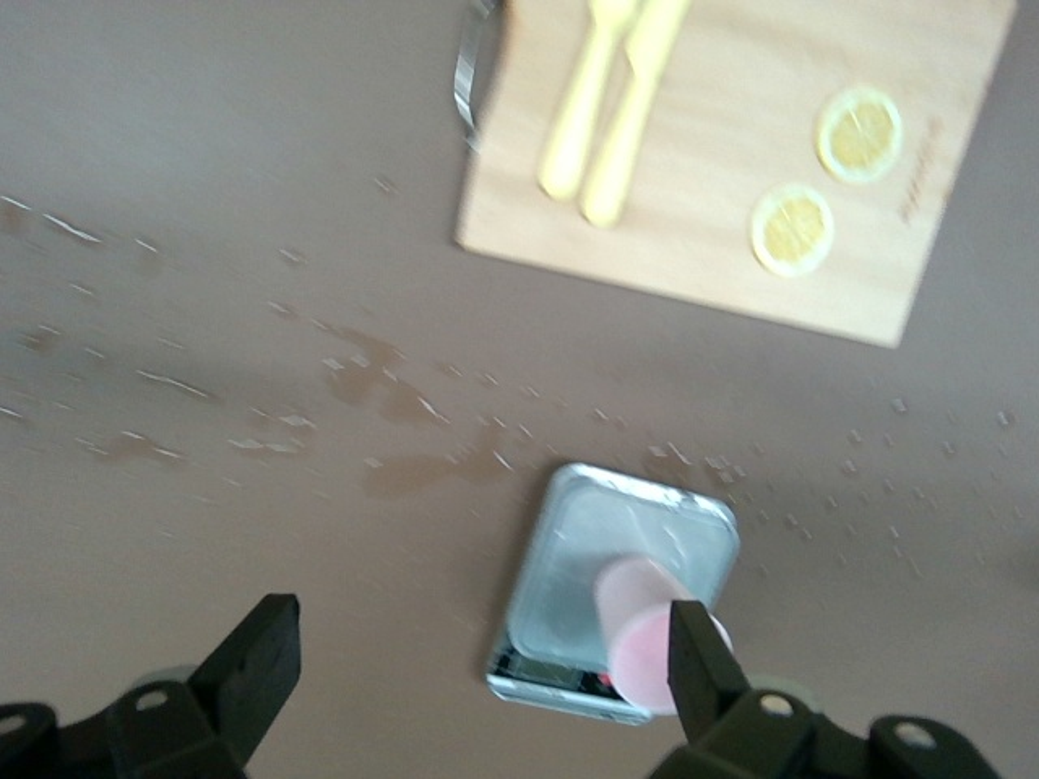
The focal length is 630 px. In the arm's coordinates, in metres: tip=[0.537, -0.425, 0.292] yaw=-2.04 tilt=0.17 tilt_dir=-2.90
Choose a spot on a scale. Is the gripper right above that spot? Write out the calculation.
Scale: pixel (609, 544)
Spot straight below the gripper: (462, 393)
Offset right in the picture ≈ 0.101 m
Offset up in the picture ≈ -0.108 m
Picture right, in the arm's axes = (cos(yaw), sin(yaw)) = (cos(-2.04), sin(-2.04)) = (-0.452, -0.892)
Picture up, in the arm's axes = (-sin(yaw), cos(yaw)) = (0.892, -0.452)
Move = offset right × picture right + offset up × picture up = 0.101 × (-0.452, -0.892) + (-0.108) × (0.892, -0.452) = (-0.142, -0.041) m
Target = tip + move = (0.537, -0.425) + (-0.142, -0.041) = (0.395, -0.466) m
Length of the move = √((-0.142)² + (-0.041)²) = 0.148 m
Lined up (within 0.02 m)? 0.148 ≥ 0.02, so no
